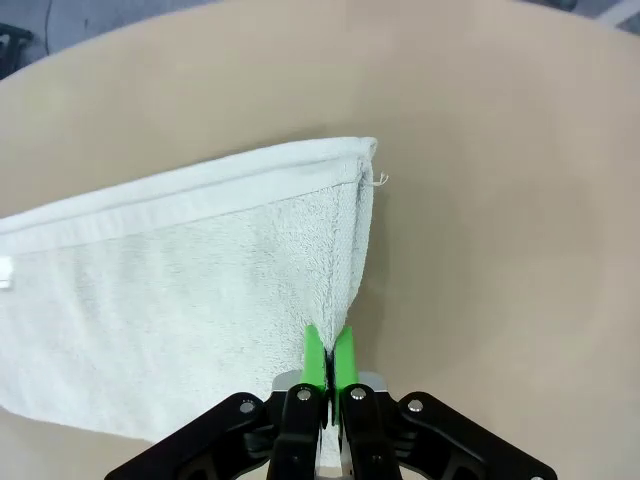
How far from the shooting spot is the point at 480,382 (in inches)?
8.29

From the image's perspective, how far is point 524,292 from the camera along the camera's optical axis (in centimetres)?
20.1

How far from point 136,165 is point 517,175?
0.232m

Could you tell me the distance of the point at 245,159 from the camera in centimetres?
18.2

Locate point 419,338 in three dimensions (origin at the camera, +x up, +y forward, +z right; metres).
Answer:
(-0.054, 0.208, 0.059)

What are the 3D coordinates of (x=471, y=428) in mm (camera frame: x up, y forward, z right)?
(-49, 84, 41)

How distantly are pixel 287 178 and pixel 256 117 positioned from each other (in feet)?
0.160

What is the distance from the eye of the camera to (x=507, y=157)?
0.622 ft

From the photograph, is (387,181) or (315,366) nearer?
(315,366)

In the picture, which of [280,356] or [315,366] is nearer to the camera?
[315,366]

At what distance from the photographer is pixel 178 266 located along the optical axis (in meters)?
0.201

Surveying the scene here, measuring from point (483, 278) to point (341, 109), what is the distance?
0.128 meters

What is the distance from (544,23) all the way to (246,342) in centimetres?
27.8

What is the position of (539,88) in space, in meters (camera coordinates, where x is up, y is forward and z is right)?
(0.099, 0.181, 0.136)

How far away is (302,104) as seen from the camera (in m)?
0.192

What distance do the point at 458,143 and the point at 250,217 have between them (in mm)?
122

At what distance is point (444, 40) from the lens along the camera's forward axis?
0.594 feet

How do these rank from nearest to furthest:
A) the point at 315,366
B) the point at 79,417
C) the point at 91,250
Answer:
the point at 315,366 → the point at 91,250 → the point at 79,417

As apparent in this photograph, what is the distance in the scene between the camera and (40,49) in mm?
1050

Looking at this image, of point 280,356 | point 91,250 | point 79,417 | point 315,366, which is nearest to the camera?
point 315,366

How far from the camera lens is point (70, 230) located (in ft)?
0.686

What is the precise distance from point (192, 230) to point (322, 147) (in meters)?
0.087
